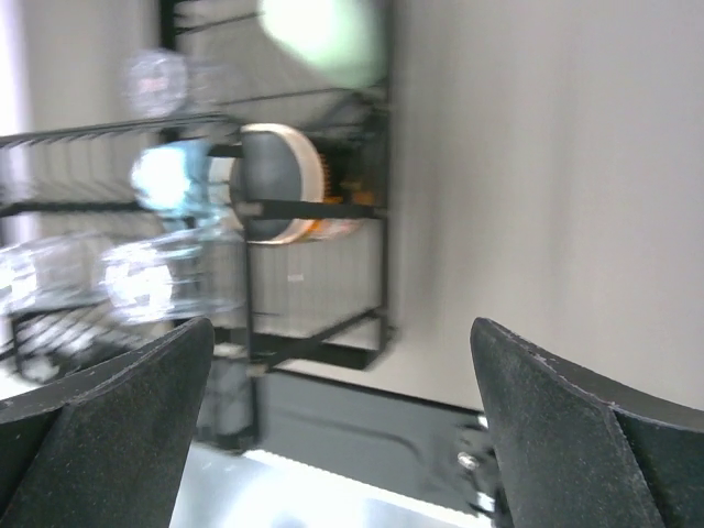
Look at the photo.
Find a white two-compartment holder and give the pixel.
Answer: No white two-compartment holder in this image
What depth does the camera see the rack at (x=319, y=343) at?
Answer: About 32.2 cm
